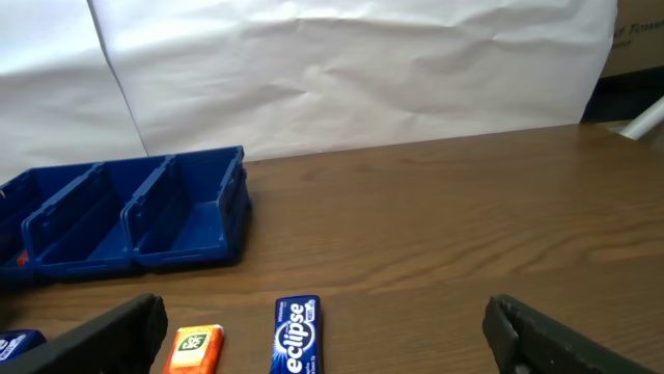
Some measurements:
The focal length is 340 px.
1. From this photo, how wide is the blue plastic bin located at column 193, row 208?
About 14 centimeters across.
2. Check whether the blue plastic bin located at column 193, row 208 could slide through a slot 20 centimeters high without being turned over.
Yes.
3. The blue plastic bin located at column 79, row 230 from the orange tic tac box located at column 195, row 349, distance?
Somewhere around 25 centimeters.
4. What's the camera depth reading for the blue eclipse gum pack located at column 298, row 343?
About 26 centimeters.
